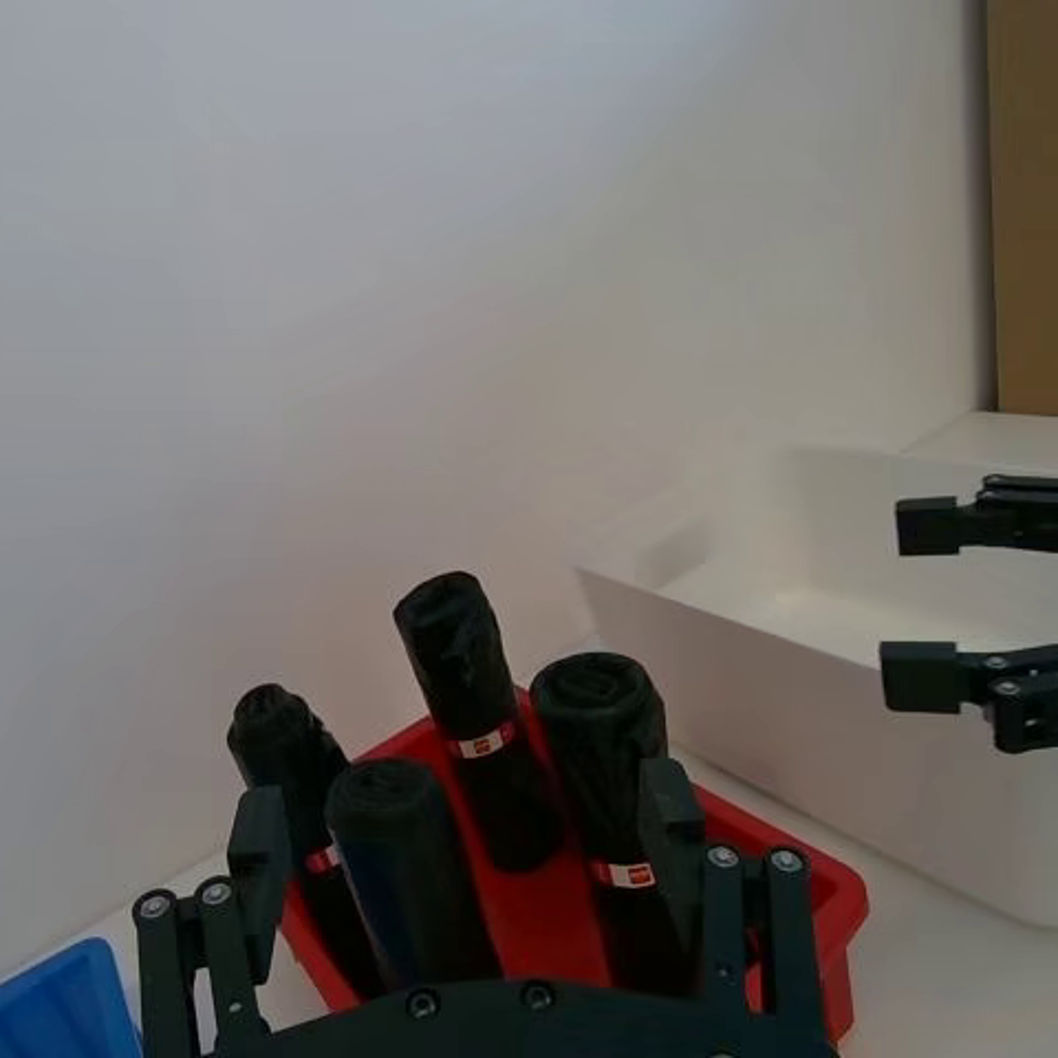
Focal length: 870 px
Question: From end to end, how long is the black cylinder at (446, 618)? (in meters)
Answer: 0.16

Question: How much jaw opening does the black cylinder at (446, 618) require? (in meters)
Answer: 0.04

